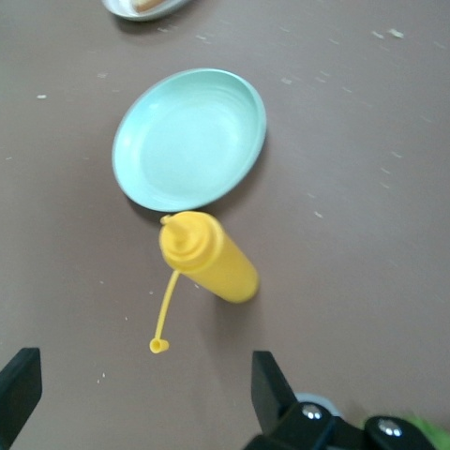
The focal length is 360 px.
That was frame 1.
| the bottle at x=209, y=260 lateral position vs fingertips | Right by 4cm |
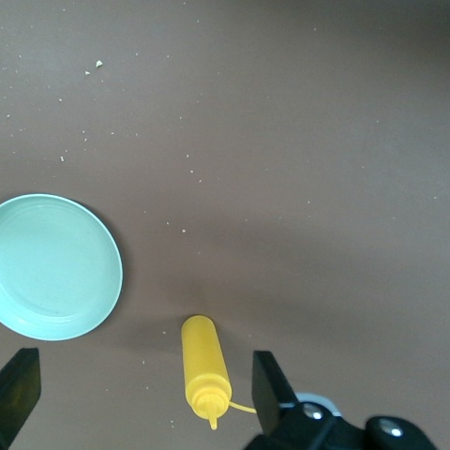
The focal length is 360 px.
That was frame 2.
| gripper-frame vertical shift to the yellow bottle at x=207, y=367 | Down by 11cm |
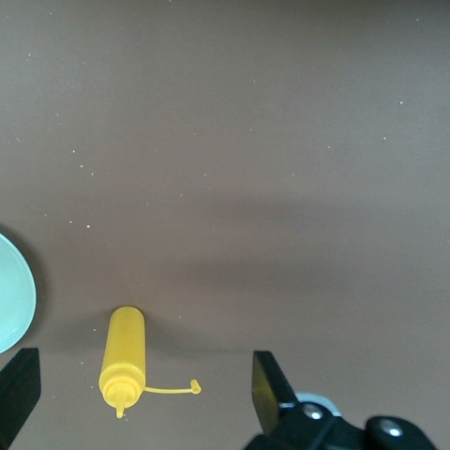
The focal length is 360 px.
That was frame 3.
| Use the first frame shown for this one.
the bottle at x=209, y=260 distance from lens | 26cm |
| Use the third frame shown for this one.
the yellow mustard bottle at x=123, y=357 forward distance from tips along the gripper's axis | 21cm |
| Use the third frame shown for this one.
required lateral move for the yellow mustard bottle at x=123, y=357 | Left |
